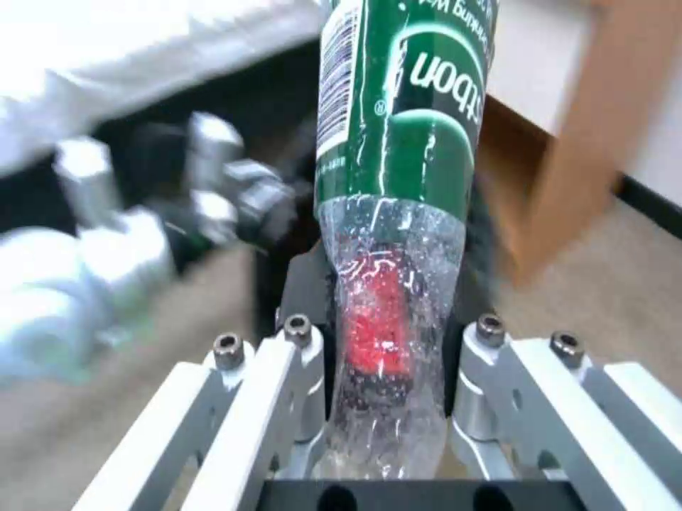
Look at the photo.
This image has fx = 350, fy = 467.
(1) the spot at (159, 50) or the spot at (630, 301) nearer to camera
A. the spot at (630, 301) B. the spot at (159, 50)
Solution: B
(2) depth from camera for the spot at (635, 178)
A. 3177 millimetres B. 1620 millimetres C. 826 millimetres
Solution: C
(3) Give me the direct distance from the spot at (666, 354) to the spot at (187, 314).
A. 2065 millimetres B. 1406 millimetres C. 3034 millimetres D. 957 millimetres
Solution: D
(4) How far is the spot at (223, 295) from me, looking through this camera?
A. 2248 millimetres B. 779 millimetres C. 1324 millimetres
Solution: B
